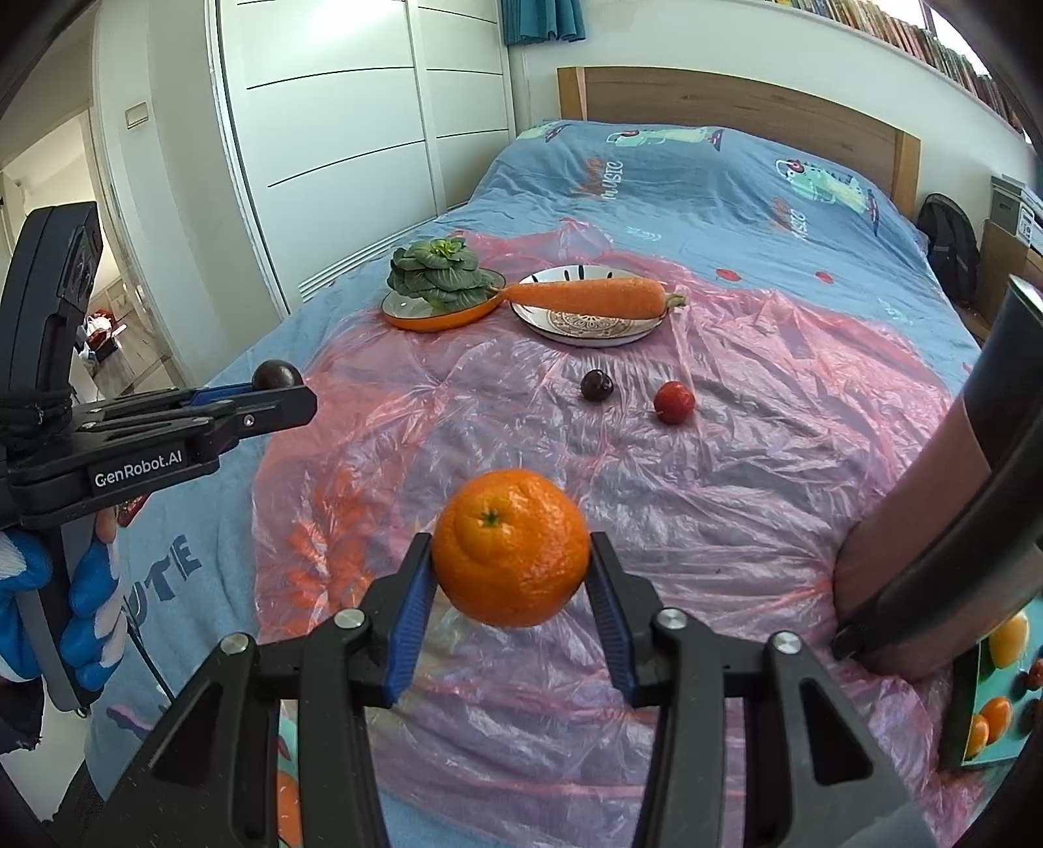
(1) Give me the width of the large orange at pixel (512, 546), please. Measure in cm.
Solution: 4.1 cm
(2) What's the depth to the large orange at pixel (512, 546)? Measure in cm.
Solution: 9.4 cm
